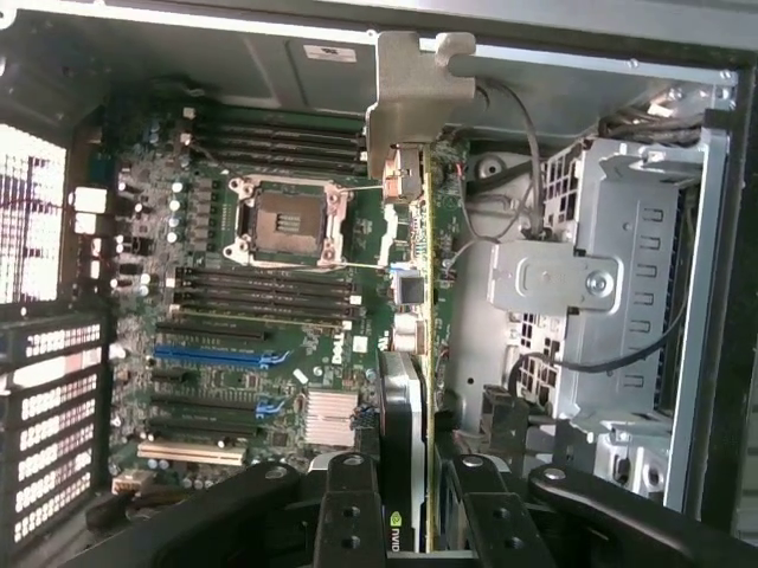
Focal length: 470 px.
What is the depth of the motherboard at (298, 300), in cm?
39.3
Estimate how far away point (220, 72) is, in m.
0.33
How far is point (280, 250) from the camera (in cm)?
38.6
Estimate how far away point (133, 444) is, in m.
0.39
